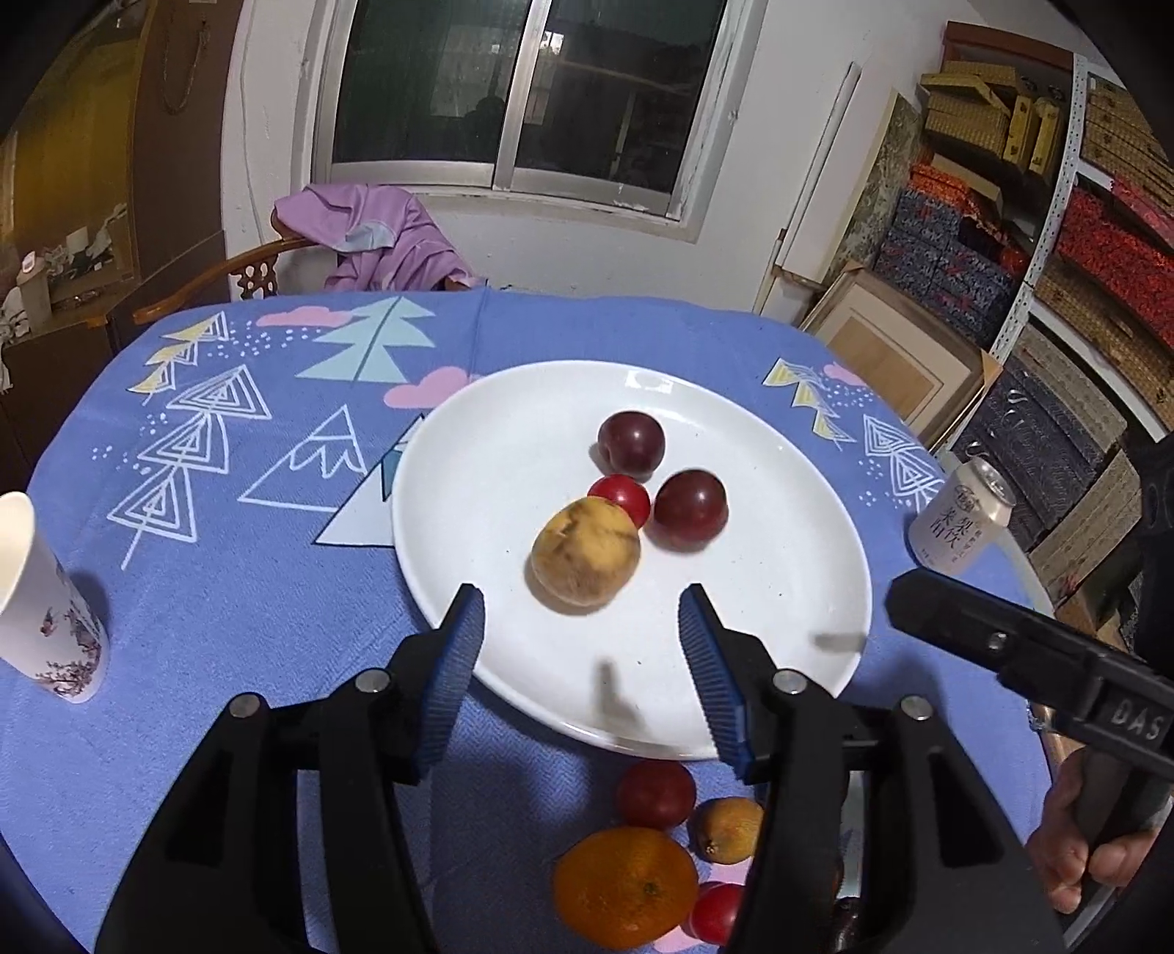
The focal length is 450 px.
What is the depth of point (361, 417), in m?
0.266
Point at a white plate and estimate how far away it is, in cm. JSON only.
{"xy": [514, 441], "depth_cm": 26.5}
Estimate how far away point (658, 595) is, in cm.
21.5
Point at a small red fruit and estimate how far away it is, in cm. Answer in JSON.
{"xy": [621, 498], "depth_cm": 21.5}
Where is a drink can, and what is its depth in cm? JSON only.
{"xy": [960, 520], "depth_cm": 24.4}
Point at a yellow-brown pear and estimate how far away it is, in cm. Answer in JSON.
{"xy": [585, 553], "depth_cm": 18.2}
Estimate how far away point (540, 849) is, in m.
0.125
